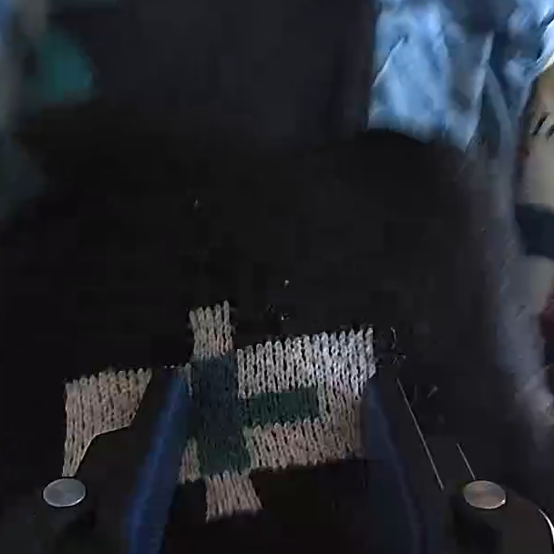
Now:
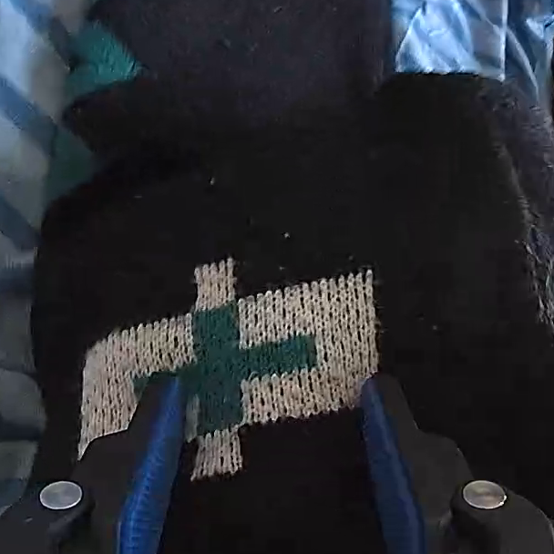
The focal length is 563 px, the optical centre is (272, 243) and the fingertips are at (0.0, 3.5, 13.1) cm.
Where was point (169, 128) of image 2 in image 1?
[130, 151]
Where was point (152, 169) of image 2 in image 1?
[116, 193]
